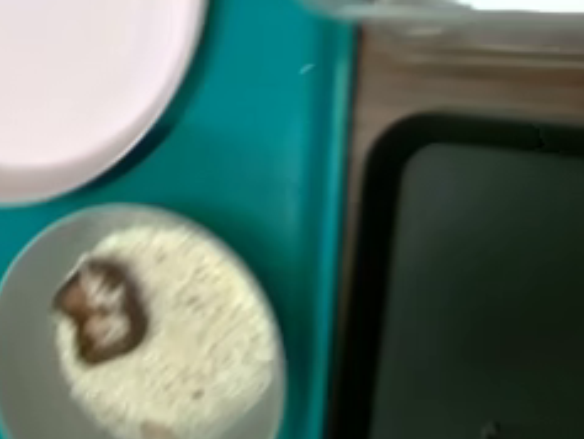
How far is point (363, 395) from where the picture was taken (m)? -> Roughly 0.321 metres.
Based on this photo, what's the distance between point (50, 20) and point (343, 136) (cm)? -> Somewhere around 14.1 centimetres.
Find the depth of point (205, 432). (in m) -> It's 0.333 metres away.
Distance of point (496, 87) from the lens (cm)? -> Estimated at 30.6 centimetres.
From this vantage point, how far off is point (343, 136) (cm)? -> 31.2 centimetres or so.
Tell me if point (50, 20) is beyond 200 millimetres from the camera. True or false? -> True
